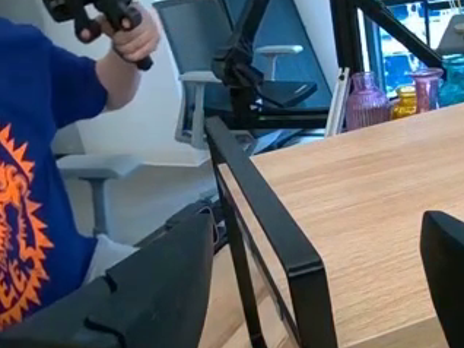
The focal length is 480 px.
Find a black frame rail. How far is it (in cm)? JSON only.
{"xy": [310, 325], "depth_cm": 13.3}
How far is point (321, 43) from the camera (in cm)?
365.6
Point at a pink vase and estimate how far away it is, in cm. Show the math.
Pixel: (368, 101)
Opposite edges: (348, 100), (387, 100)
Span in the image = 387 - 348 = 39 px
Physical span ~ 5.3 cm
Depth = focal length * physical span / span in the image = 480 * 5.3 / 39 = 65.2 cm
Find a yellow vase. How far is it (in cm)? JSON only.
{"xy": [403, 101], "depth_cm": 60.9}
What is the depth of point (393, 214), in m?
0.215
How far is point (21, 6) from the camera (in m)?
3.305
